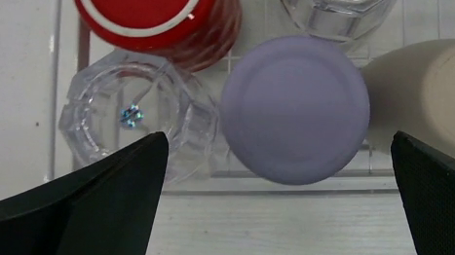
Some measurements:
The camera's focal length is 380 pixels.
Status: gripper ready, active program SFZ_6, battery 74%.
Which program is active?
The active program is SFZ_6.
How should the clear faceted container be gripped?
Gently, by its sides, without squeezing hard.
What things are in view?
A red object with a white ring, a round lavender object, a beige rounded object and clear faceted containers sit in a pale rack, with dark gripper fingers in front.
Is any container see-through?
Yes, the faceted ones are clear.
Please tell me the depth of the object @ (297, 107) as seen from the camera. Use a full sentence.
From the lens, the object @ (297, 107) is about 15.3 centimetres away.
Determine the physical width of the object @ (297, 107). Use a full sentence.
A gripper closing on the object @ (297, 107) needs an opening of about 6.0 centimetres.
